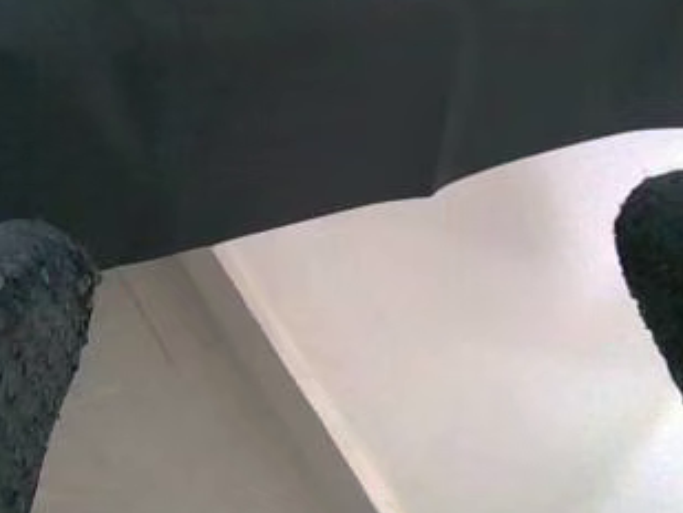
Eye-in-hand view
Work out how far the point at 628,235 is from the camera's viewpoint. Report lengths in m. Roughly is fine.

0.10 m.

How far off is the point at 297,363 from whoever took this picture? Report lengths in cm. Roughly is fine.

94 cm.

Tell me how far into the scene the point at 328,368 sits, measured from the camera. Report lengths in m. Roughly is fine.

0.95 m.

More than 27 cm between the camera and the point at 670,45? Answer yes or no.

Yes.

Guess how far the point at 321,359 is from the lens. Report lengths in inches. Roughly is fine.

37 in.

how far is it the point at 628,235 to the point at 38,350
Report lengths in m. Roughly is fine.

0.06 m.

